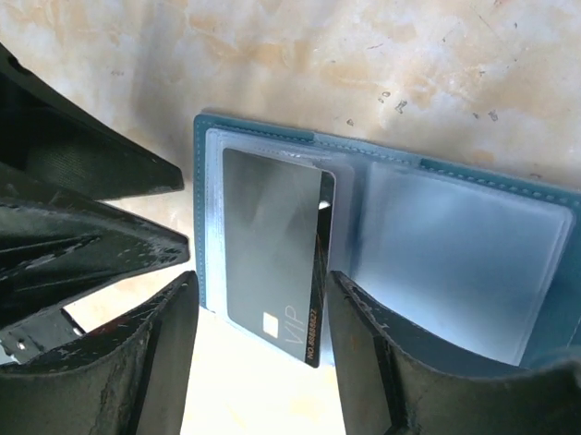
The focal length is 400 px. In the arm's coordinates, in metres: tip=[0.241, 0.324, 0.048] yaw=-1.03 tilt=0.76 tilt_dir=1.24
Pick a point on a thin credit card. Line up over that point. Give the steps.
Thin credit card: at (277, 190)
Spot straight below the gripper: (285, 263)
Offset right in the image ≈ -0.003 m
Offset up in the image ≈ 0.030 m
Image right, in the arm's axes = (cos(yaw), sin(yaw)) = (cos(-1.03), sin(-1.03)) = (0.515, -0.857)
Image up, in the arm's axes = (-sin(yaw), cos(yaw)) = (0.857, 0.515)
Move = offset right × image right + offset up × image up = -0.003 × (0.515, -0.857) + 0.030 × (0.857, 0.515) = (0.024, 0.018) m
New position = tip + move = (0.241, 0.324) + (0.024, 0.018) = (0.265, 0.342) m
Distance to move = √(0.024² + 0.018²) = 0.030 m
Lined up before moving (within 0.02 m)? 0.030 ≥ 0.02, so no
